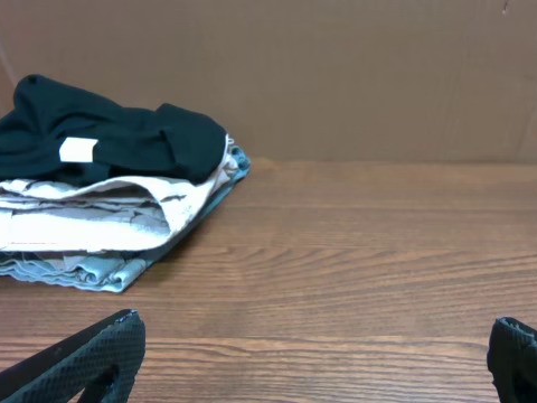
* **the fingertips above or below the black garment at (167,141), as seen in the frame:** below
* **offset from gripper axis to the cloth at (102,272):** 197 mm left, 130 mm down
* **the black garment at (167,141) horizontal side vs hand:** left
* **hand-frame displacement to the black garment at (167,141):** 162 mm left, 40 mm down, 305 mm forward
